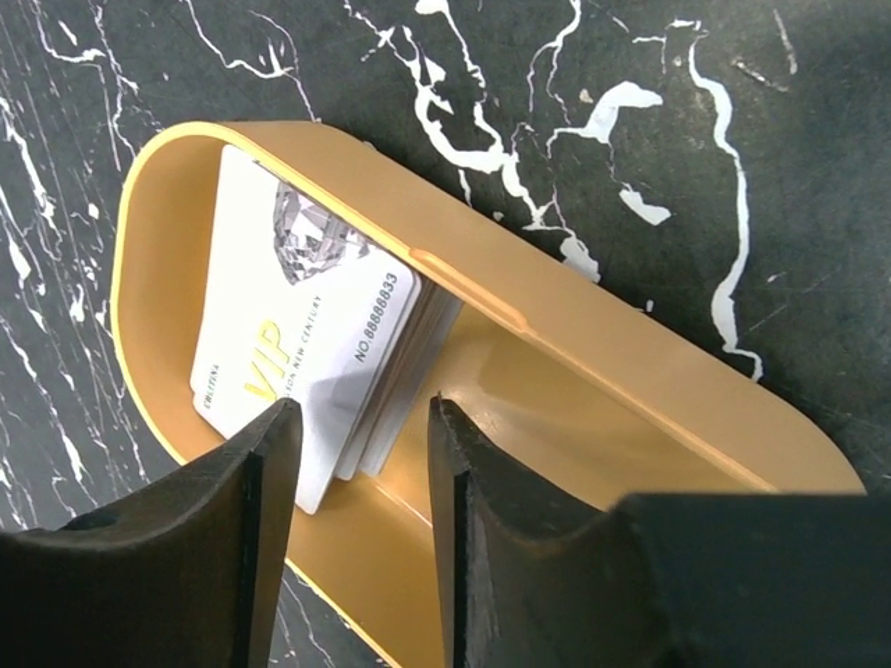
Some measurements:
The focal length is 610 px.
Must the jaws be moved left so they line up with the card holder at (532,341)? nope
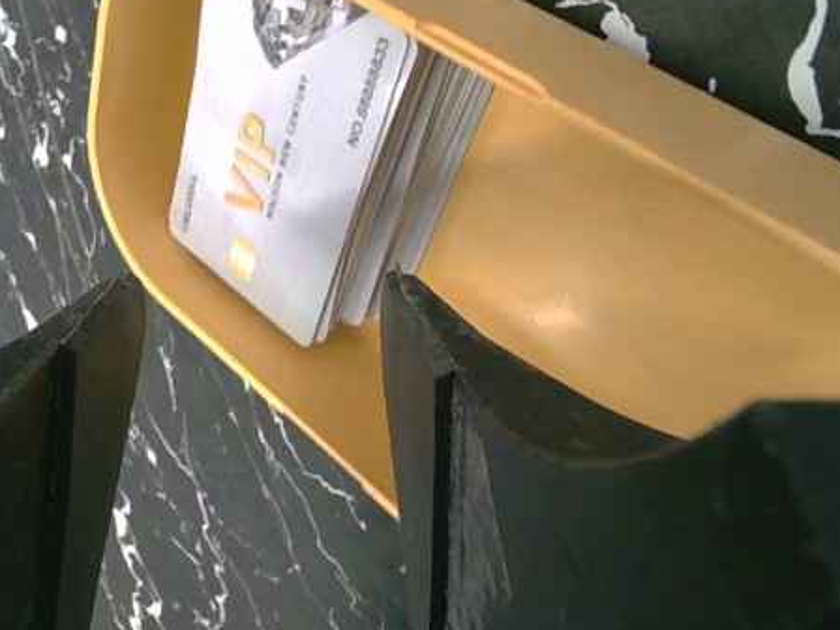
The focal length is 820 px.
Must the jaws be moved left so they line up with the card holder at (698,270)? nope
